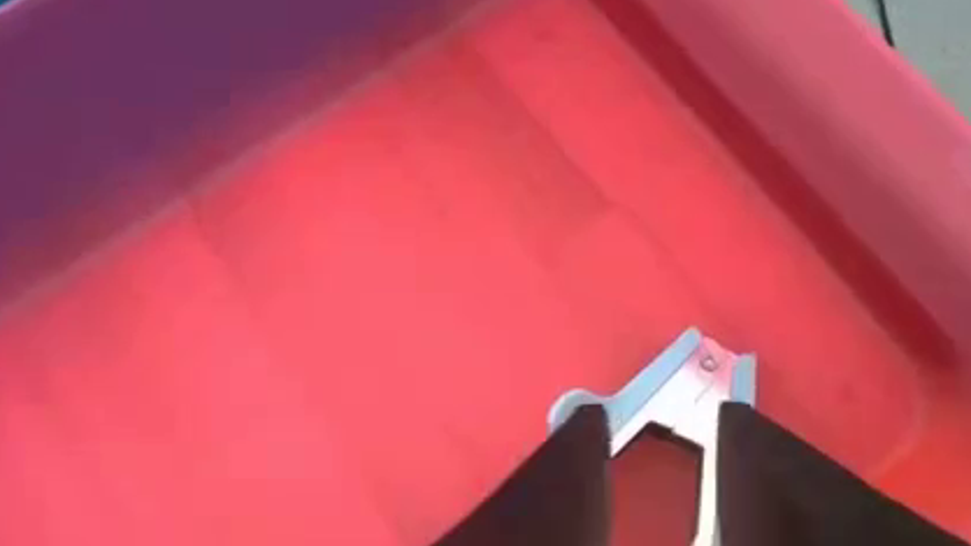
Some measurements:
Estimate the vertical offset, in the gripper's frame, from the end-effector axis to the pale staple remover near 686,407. Move the gripper 2.4 centimeters down.
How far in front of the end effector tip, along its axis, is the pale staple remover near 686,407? Around 5.3 centimeters forward.
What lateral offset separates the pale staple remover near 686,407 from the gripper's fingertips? My estimate is 1.0 centimeters right.
